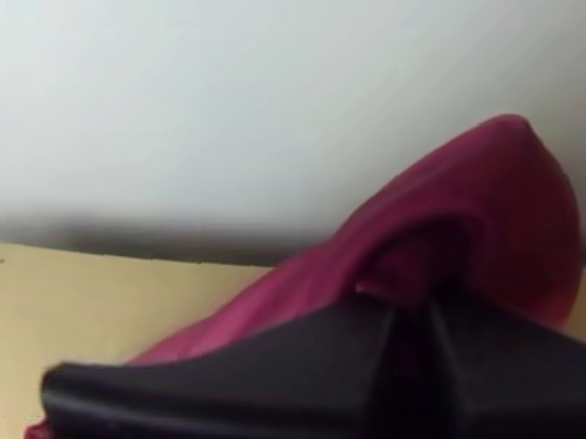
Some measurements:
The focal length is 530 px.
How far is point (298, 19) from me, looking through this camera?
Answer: 0.525 metres or so.
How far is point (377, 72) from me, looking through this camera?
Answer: 0.570 metres or so.
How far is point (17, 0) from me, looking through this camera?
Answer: 0.511 metres or so.
